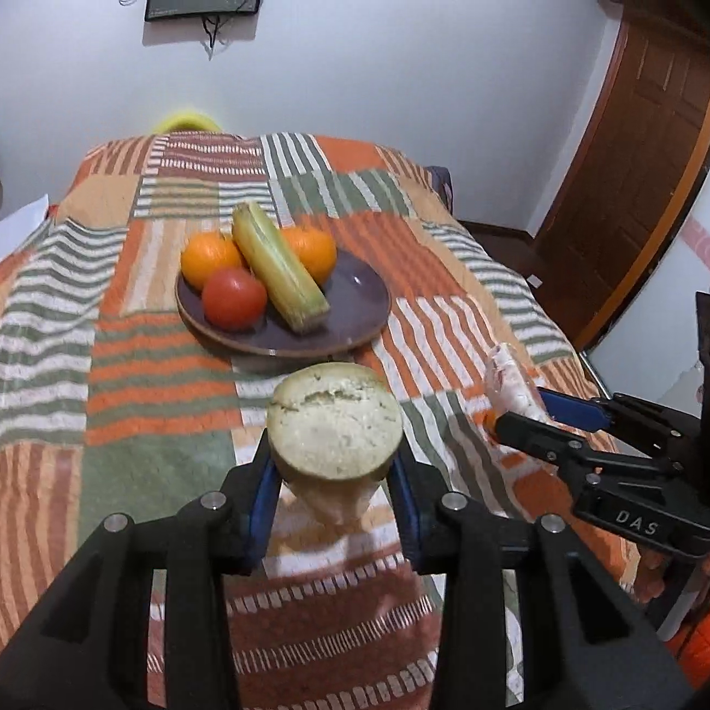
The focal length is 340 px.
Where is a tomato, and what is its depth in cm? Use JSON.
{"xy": [232, 296], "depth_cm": 22.9}
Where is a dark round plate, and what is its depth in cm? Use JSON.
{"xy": [357, 294], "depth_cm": 31.6}
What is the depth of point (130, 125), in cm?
86.8
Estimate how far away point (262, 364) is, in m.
0.252
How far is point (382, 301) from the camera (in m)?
0.303
